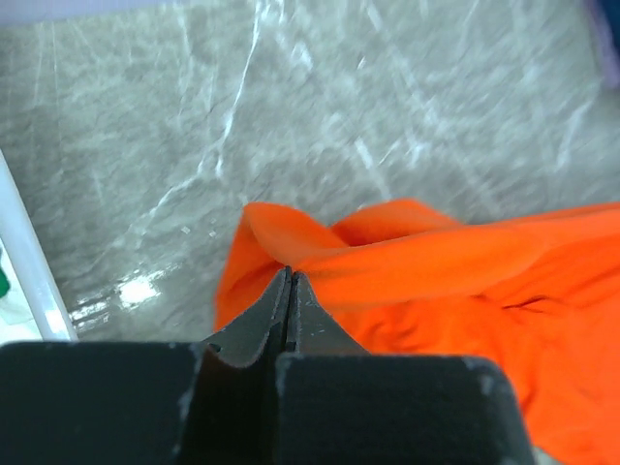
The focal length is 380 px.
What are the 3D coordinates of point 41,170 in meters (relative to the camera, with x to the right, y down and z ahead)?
(-0.202, -0.049, 0.284)

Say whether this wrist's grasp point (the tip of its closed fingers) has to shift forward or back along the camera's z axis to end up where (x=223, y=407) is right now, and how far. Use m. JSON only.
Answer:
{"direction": "back", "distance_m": 0.103}

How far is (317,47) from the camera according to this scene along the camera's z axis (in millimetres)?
378

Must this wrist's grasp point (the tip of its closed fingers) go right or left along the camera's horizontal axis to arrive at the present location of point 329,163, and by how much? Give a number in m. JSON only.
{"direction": "right", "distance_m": 0.026}

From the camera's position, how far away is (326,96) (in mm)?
375

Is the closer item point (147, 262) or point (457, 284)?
point (457, 284)

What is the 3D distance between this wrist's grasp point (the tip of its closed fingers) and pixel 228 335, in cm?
6.7

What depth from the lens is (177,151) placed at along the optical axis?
1.048ft

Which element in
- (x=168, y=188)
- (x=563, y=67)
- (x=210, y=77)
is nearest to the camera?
(x=168, y=188)

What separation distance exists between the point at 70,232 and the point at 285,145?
0.191 m

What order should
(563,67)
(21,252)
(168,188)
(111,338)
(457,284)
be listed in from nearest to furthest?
(21,252)
(457,284)
(111,338)
(168,188)
(563,67)

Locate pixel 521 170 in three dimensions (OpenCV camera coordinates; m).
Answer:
(0.256, -0.077, 0.452)

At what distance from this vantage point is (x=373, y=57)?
1.311ft

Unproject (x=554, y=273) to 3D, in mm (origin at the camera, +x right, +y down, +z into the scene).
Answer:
(274, 43, 418)

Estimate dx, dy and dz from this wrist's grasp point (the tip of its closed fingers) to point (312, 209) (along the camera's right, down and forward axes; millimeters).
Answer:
(9, -41, 205)

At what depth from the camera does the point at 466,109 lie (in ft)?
1.424

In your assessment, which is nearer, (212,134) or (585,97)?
(212,134)

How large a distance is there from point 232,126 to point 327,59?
126 mm

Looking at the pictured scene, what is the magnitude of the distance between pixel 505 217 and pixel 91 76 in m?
0.437

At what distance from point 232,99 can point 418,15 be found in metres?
0.247

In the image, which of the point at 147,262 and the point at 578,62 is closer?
the point at 147,262

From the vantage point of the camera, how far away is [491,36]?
1.519 ft

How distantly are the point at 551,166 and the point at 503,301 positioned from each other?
19.3cm

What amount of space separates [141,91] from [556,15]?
21.46 inches

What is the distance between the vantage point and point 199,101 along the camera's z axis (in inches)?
13.04

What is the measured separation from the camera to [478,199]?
0.423m

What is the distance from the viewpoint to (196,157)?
0.324 metres
